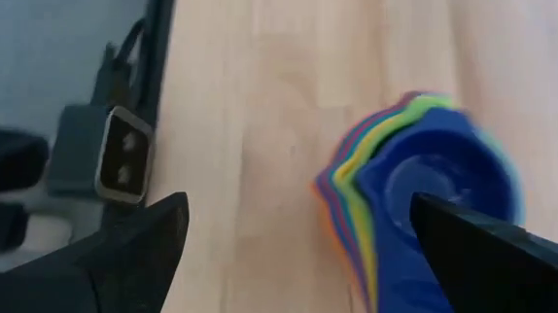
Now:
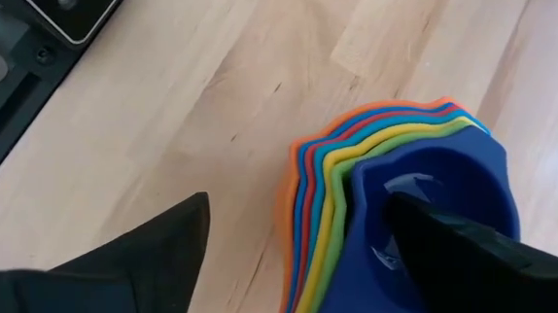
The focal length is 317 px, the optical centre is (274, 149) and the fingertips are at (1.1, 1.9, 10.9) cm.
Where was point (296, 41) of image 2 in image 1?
[289, 108]
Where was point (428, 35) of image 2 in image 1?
[383, 46]
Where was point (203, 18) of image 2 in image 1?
[214, 133]
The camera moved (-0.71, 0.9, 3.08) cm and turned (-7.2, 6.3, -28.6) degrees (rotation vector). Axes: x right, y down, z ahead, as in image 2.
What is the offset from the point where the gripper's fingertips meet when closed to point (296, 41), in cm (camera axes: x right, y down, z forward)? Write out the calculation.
In image 1: (289, 108)
Lens distortion: small
Without the rotation = (289, 108) rotated by (7.2, -6.3, 28.6) degrees = (284, 72)
Parallax in y = 72 - 41 = 31 px
Pixels from centre = 72 - 149 = -77 px
Depth = (focal length * move down - pixels from centre * move ahead) / parallax = (317 * 0.9 - (-77) * 3.08) / 31 = (285.3 - (-237.16)) / 31 = 522.46 / 31 = 16.9 cm
Right of the camera = (x - centre x) * depth / focal length = (296 - 274) * 16.9 / 317 = 1.2 cm
Down from the camera = (y - centre y) * depth / focal length = (41 - 149) * 16.9 / 317 = -5.8 cm
From the fingertips = (right, down, depth) - fingertips = (1.2, -5.8, 16.9) - (1.1, 1.9, 10.9) = (0.1, -7.7, 6.0) cm
Between the fingers? no
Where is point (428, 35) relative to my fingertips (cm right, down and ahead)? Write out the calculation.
In image 1: (383, 46)
Lens distortion: small
Without the rotation = (383, 46) rotated by (7.2, -6.3, 28.6) degrees = (395, 64)
Parallax in x = 395 - 428 = -33 px
Pixels from centre = 395 - 274 = 121 px
Depth = (focal length * move right - pixels from centre * move ahead) / parallax = (317 * (-0.71) - 121 * 3.08) / (-33) = (-225.07 - 372.68) / (-33) = -597.75 / (-33) = 18.1 cm
Right of the camera = (x - centre x) * depth / focal length = (428 - 274) * 18.1 / 317 = 8.8 cm
Down from the camera = (y - centre y) * depth / focal length = (35 - 149) * 18.1 / 317 = -6.5 cm
From the fingertips = (right, down, depth) - fingertips = (8.8, -6.5, 18.1) - (1.1, 1.9, 10.9) = (7.7, -8.4, 7.2) cm
Between the fingers? no
